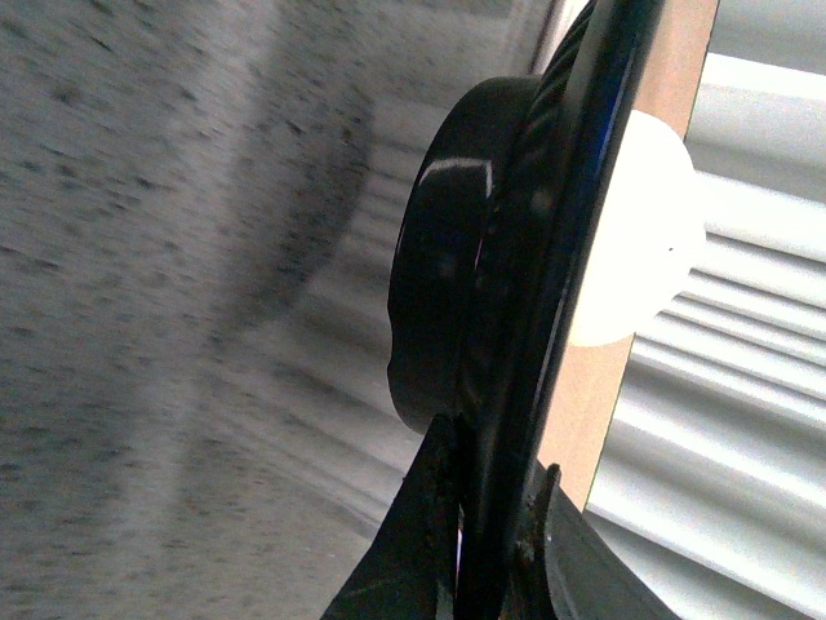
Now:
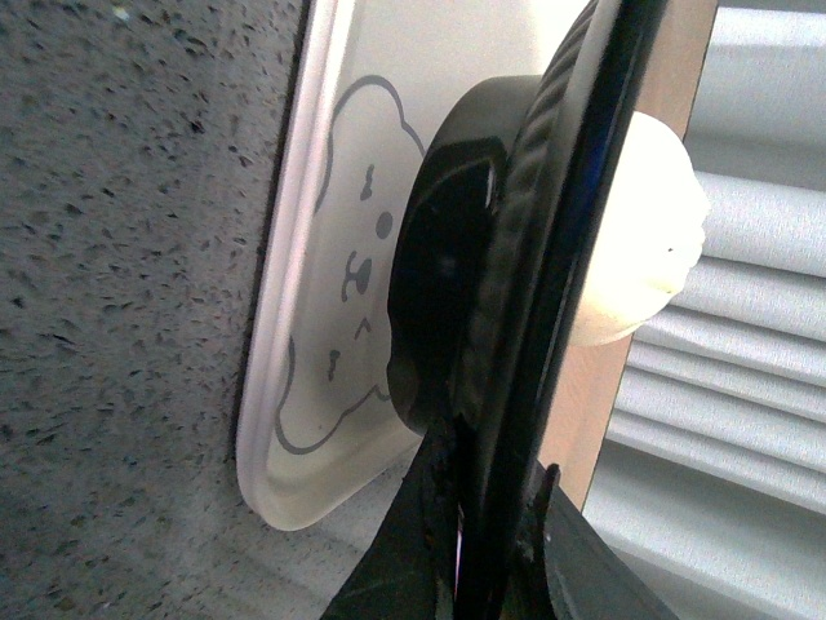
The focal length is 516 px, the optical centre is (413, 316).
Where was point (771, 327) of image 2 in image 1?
[710, 273]
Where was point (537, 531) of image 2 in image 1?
on the gripper
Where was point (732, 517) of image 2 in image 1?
[675, 400]
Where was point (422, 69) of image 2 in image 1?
hidden
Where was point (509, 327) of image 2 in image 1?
on the gripper
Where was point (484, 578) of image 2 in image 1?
on the gripper
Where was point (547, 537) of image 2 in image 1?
on the gripper
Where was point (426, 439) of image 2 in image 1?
on the gripper
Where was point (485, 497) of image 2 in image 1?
on the gripper
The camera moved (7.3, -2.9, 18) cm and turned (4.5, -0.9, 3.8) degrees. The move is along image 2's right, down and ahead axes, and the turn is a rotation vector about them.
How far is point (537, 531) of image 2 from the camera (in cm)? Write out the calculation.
In image 1: it moves with the camera, so can't triangulate
Depth by eye ≈ 6.8 cm
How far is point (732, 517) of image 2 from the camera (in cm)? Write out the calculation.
In image 1: (675, 400)
Lens distortion: small
With the camera's turn undone = (675, 400) rotated by (-4.5, 0.9, -3.8) degrees = (696, 425)
Parallax in y = 425 - 517 = -92 px
Pixels from centre = 425 - 316 = 109 px
Depth = (focal length * move down - pixels from centre * move ahead) / parallax = (516 * (-2.9) - 109 * 18) / (-92) = (-1496.4 - 1962) / (-92) = -3458.4 / (-92) = 37.6 cm
